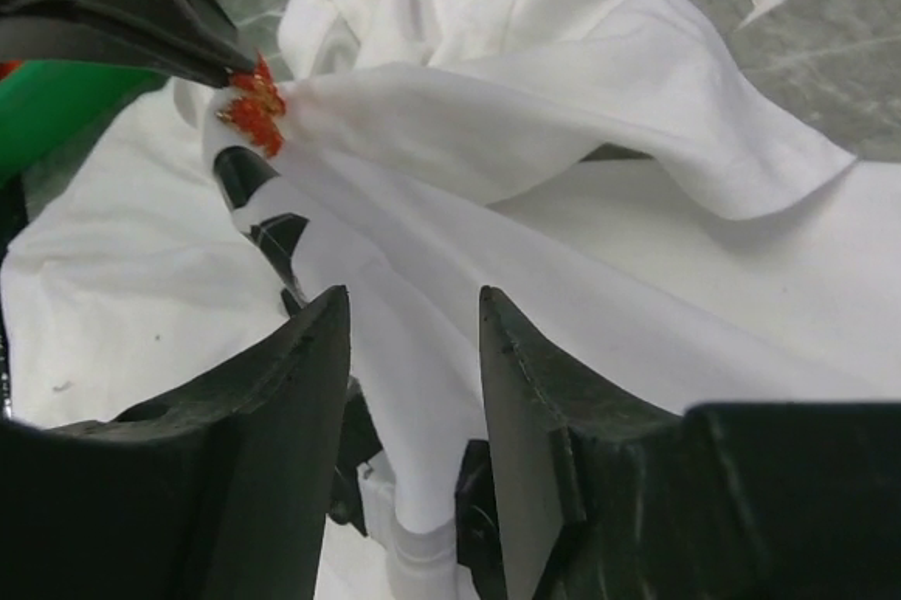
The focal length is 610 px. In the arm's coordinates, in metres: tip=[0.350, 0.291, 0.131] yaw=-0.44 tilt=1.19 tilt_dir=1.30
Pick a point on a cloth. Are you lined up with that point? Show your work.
Cloth: at (740, 265)
Spot straight below the gripper: (529, 339)
Gap right in the picture: about 0.080 m
Gap up in the picture: about 0.024 m
Picture right, in the arm's axes = (cos(yaw), sin(yaw)) = (cos(-0.44), sin(-0.44)) = (0.905, -0.426)
Picture up, in the arm's axes = (-sin(yaw), cos(yaw)) = (0.426, 0.905)
Move = gap right * picture right + gap up * picture up = 0.080 * (0.905, -0.426) + 0.024 * (0.426, 0.905) = (0.083, -0.012) m
Goal = tip + move = (0.350, 0.291) + (0.083, -0.012) = (0.433, 0.279) m
Distance to move = sqrt(0.083^2 + (-0.012)^2) = 0.084 m
Lined up (within 0.02 m)? 0.084 >= 0.02, so no
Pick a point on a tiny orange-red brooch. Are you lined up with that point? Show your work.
Tiny orange-red brooch: at (252, 112)
Spot straight below the gripper: (529, 339)
Gap right in the picture: about -0.078 m
Gap up in the picture: about 0.077 m
Picture right, in the arm's axes = (cos(yaw), sin(yaw)) = (cos(-0.44), sin(-0.44)) = (0.905, -0.426)
Picture up, in the arm's axes = (-sin(yaw), cos(yaw)) = (0.426, 0.905)
Move = gap right * picture right + gap up * picture up = -0.078 * (0.905, -0.426) + 0.077 * (0.426, 0.905) = (-0.038, 0.103) m
Goal = tip + move = (0.350, 0.291) + (-0.038, 0.103) = (0.312, 0.394) m
Distance to move = sqrt((-0.038)^2 + 0.103^2) = 0.110 m
Lined up (within 0.02 m)? 0.110 >= 0.02, so no
